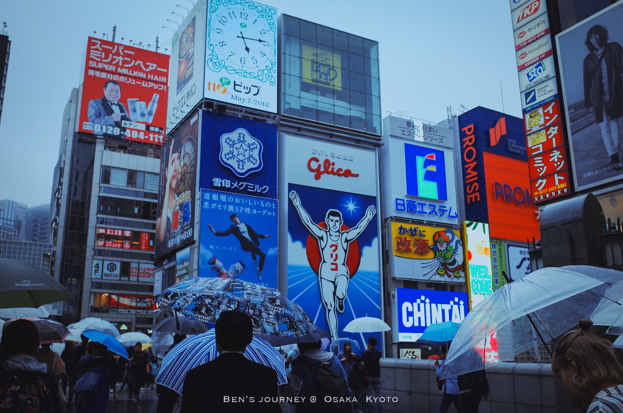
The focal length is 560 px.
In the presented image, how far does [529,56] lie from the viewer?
21797 mm

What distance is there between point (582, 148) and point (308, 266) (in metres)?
17.4

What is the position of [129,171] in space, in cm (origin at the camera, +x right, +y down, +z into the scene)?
(-1854, -360, 5712)

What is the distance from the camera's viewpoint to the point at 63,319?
54.0 metres

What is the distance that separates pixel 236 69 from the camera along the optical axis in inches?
1318

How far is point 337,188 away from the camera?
3544cm

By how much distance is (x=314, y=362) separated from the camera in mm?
5625

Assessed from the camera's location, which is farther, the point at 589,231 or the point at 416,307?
the point at 416,307

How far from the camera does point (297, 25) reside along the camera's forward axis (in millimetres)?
36875

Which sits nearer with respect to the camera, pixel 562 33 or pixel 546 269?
pixel 546 269

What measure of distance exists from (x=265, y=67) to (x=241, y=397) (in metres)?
32.7

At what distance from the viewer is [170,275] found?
34219 mm

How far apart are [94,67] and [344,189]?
3310 centimetres

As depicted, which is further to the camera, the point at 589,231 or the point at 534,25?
the point at 534,25

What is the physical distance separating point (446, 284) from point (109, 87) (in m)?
38.2

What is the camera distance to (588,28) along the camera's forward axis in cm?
1995

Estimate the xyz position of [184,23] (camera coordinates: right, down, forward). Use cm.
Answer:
(-831, -1198, 3662)

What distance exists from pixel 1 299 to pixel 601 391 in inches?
237

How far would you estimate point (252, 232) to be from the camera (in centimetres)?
3114

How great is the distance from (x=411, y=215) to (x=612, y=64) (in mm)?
19806

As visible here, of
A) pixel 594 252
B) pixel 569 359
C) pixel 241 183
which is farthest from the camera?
pixel 241 183

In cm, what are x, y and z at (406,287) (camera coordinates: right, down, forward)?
(625, 536, 3694)

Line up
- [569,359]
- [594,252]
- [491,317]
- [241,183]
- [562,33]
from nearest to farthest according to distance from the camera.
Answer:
1. [569,359]
2. [491,317]
3. [594,252]
4. [562,33]
5. [241,183]
